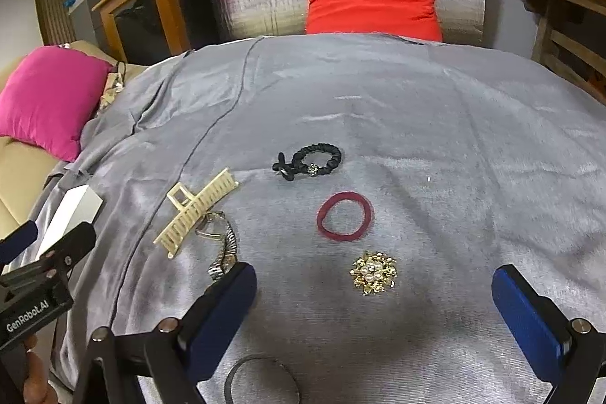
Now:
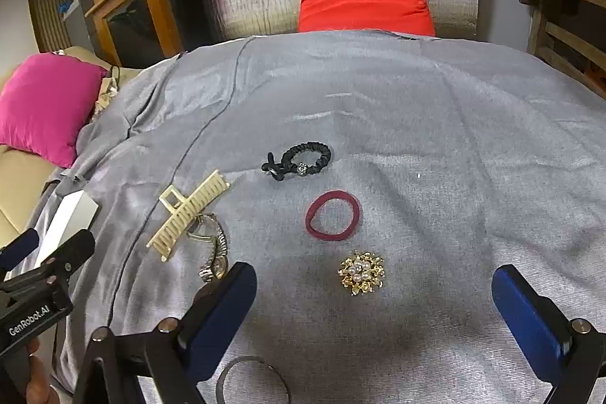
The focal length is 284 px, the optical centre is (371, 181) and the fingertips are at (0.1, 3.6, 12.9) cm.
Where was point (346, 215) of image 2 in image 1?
[357, 216]
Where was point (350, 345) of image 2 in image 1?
[363, 343]
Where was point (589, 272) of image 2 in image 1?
[593, 275]
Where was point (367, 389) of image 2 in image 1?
[379, 388]
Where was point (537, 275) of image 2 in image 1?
[544, 277]
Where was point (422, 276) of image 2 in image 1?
[434, 276]
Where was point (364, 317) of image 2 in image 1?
[377, 316]
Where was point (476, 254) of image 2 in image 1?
[485, 256]
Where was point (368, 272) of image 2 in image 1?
[380, 272]
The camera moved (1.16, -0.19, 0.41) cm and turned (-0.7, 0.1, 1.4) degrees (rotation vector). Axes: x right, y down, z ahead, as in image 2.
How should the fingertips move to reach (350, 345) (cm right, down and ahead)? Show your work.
Same point in image 1: (363, 343)
Lens distortion: too large to triangulate
Depth by eye ≈ 17.9 cm
Right of the camera ≈ -1.6 cm
Down from the camera ≈ 11.7 cm
Offset = (right, down, depth) - fingertips = (-1.6, 11.7, 17.9) - (0.1, 3.6, 12.9) = (-1.7, 8.1, 5.0) cm
Would the fingertips close on that exact spot? no
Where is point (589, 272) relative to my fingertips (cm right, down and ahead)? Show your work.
Same point in image 1: (593, 275)
Lens distortion: too large to triangulate
Depth by eye ≈ 18.2 cm
Right of the camera ≈ 18.7 cm
Down from the camera ≈ 7.8 cm
Offset = (right, down, depth) - fingertips = (18.7, 7.8, 18.2) - (0.1, 3.6, 12.9) = (18.6, 4.2, 5.3) cm
Would the fingertips close on that exact spot? no
